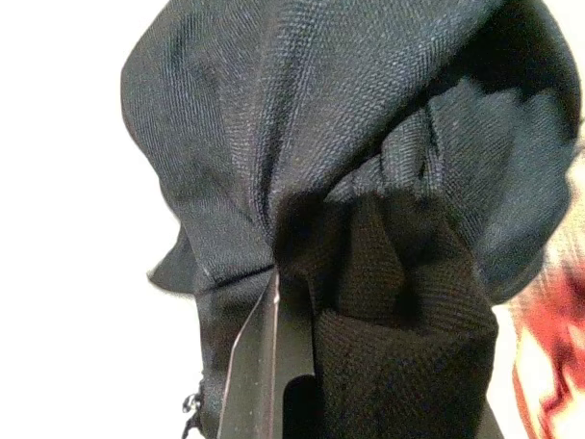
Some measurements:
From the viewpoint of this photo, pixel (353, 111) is 9.4 centimetres away.
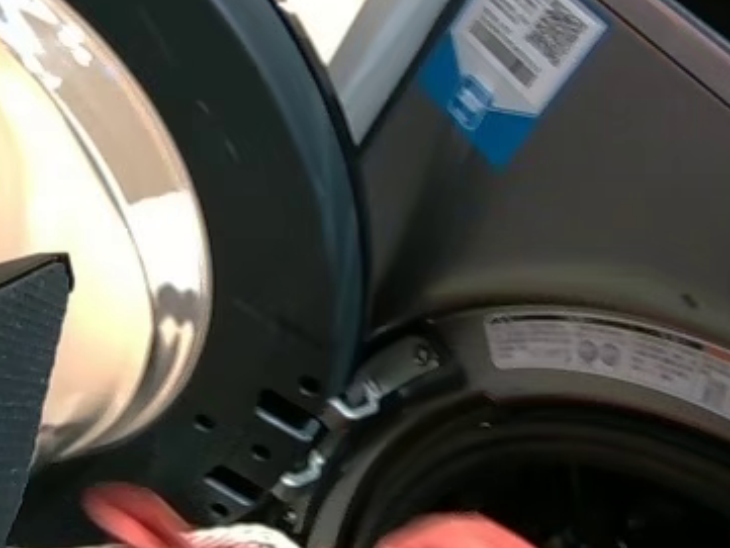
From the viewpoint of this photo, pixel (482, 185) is 33.7 centimetres away.
